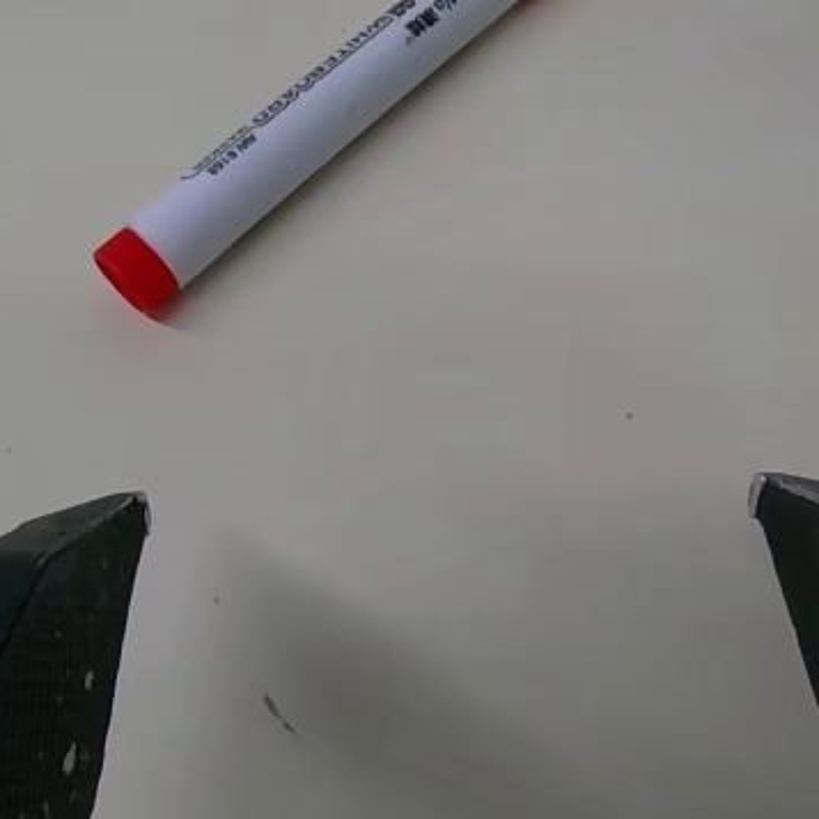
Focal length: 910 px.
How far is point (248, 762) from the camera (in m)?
0.12
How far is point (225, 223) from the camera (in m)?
0.16
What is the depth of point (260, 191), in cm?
16.0
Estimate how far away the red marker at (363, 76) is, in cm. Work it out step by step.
True size ≈ 1.5 cm
Endpoints: (339, 48), (392, 109)
Size in the image = sqrt((392 - 339)^2 + (109 - 48)^2) = 81 px
Depth = focal length * true size / size in the image = 910 * 1.5 / 81 = 16.9 cm
